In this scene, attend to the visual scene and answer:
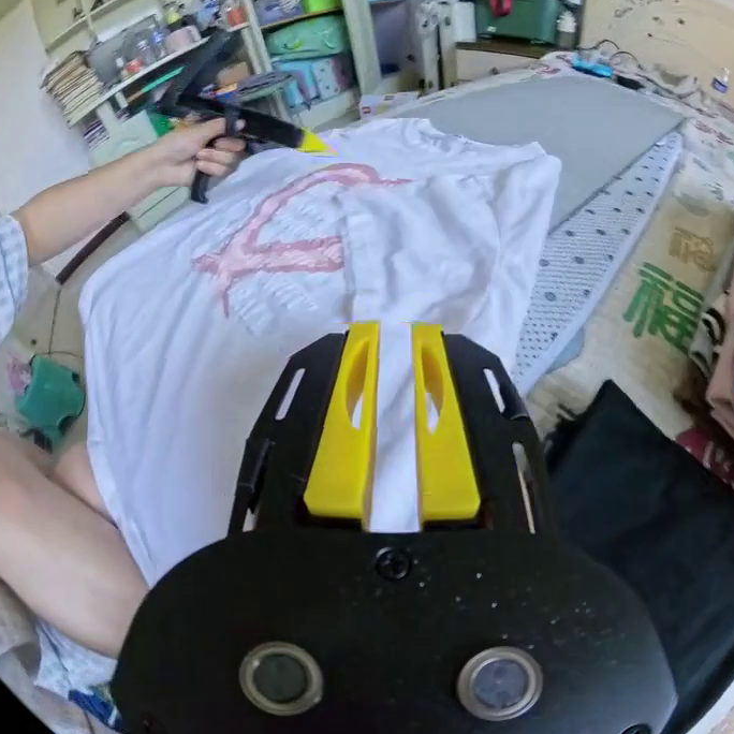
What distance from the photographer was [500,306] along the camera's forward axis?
308mm

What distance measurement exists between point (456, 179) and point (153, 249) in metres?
0.660

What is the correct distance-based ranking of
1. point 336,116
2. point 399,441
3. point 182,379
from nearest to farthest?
point 399,441, point 182,379, point 336,116

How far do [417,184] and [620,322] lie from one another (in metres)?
0.393

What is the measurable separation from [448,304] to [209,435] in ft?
1.001

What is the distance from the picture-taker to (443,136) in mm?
546

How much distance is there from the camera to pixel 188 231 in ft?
1.867

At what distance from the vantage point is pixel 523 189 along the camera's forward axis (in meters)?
0.405

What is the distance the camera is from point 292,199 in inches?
20.70

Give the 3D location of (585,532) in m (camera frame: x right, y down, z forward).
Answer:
(0.156, 0.128, 0.171)

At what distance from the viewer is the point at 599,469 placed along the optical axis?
186 millimetres

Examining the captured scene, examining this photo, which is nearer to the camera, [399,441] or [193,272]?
[399,441]

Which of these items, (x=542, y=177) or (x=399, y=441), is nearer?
(x=399, y=441)

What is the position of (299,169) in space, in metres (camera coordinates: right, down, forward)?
(-0.164, -0.444, 0.598)

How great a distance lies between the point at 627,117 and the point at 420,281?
3.549 ft

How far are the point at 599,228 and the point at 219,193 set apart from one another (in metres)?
0.817

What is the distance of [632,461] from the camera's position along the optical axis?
0.594 ft

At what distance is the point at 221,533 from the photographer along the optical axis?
0.868ft

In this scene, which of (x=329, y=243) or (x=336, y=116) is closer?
(x=329, y=243)

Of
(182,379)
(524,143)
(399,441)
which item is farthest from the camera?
(524,143)

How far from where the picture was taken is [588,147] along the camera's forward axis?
46.4cm

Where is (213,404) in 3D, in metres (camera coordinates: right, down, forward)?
(-0.181, 0.045, 0.336)

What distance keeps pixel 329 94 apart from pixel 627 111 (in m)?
2.920
